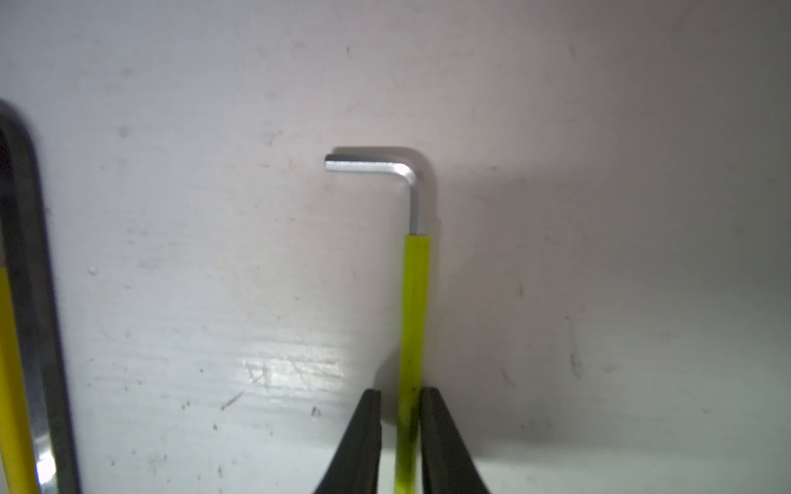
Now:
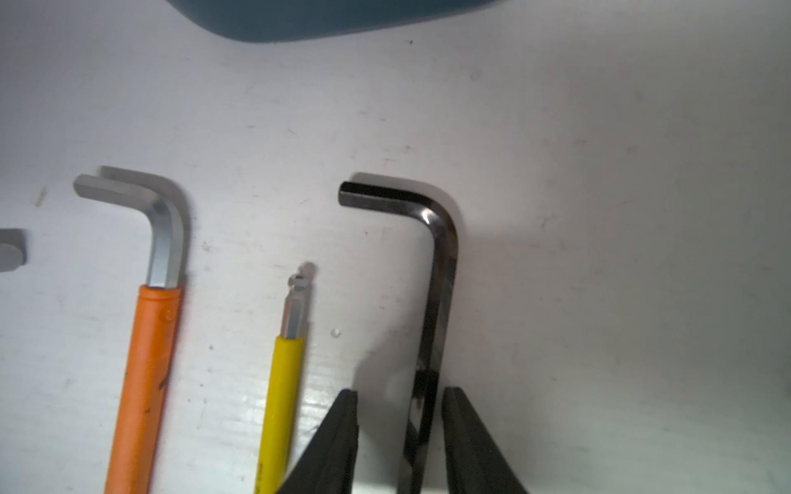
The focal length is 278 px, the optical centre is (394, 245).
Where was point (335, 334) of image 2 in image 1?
[78, 254]
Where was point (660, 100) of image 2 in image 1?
out of view
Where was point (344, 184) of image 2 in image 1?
moved
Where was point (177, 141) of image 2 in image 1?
out of view
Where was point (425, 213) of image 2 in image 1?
moved
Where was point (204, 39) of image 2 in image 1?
out of view
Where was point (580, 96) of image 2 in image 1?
out of view
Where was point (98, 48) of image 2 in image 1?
out of view
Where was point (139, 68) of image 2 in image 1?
out of view
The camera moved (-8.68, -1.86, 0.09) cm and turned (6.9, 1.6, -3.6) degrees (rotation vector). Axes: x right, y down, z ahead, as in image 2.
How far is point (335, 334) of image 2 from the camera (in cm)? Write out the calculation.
In image 1: (78, 254)
Lens distortion: small
With the camera's turn undone = (78, 254) rotated by (-6.9, -1.6, 3.6) degrees = (56, 268)
Parallax in x = 56 - 335 = -279 px
Pixels from centre = 56 - 394 = -338 px
Depth = (focal length · move right - pixels from centre · move ahead) / parallax = (278 · (-8.68) - (-338) · 0.09) / (-279) = (-2413.04 - (-30.42)) / (-279) = -2382.62 / (-279) = 8.5 cm
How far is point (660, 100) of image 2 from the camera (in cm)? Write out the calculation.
In image 1: out of view, so can't triangulate
Depth by eye ≈ 8.1 cm
